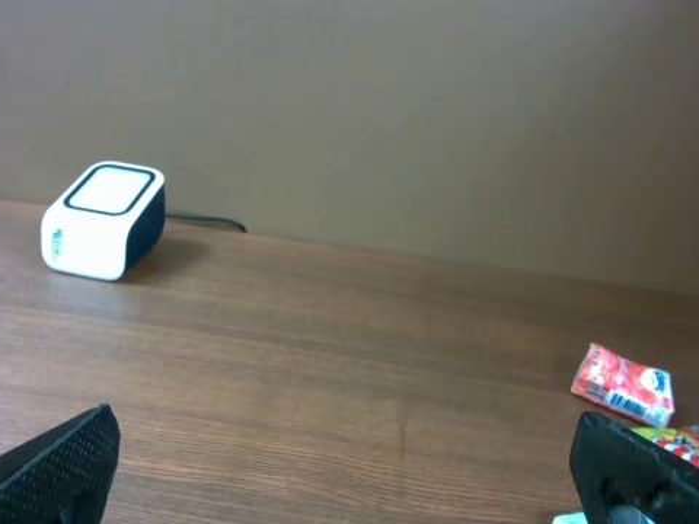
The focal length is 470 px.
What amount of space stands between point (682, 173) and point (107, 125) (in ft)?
2.361

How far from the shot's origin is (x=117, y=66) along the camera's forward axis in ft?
1.790

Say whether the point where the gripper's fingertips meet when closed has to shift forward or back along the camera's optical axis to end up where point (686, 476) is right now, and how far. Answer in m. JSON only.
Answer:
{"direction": "back", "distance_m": 0.028}

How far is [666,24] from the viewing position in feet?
1.695

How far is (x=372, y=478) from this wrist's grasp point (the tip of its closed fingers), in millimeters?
240

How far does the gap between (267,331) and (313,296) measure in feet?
0.268

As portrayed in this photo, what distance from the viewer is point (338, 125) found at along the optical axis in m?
0.572

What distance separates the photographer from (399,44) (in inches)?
20.86

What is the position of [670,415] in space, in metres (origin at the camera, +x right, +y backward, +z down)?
(0.263, -0.386, 0.126)

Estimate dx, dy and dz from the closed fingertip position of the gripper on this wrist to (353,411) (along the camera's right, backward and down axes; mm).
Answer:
(4, -266, 79)

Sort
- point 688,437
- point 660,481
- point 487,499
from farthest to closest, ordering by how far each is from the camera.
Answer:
point 688,437 > point 487,499 > point 660,481

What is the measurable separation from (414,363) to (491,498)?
139 mm

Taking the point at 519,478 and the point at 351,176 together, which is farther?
the point at 351,176

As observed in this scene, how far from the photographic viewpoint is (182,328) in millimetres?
422

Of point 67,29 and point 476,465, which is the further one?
point 67,29

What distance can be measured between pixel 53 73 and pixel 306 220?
13.68 inches

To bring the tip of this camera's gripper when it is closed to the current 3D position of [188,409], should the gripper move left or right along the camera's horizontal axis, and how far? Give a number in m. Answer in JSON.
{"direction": "left", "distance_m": 0.115}

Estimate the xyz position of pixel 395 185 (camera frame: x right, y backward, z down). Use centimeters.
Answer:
(5.9, -60.4, -9.8)

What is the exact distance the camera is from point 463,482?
0.316 metres

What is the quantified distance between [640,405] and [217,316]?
0.376 metres

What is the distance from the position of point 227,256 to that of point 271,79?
21.4 centimetres

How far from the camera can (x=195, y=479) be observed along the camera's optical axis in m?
0.289

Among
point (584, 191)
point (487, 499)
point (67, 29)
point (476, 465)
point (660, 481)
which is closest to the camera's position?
point (660, 481)

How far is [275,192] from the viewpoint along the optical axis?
61.2cm

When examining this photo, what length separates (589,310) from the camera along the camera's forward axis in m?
0.569

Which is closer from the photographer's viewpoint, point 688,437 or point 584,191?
point 688,437

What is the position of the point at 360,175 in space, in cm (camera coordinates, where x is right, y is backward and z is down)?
(1.4, -59.9, -11.0)
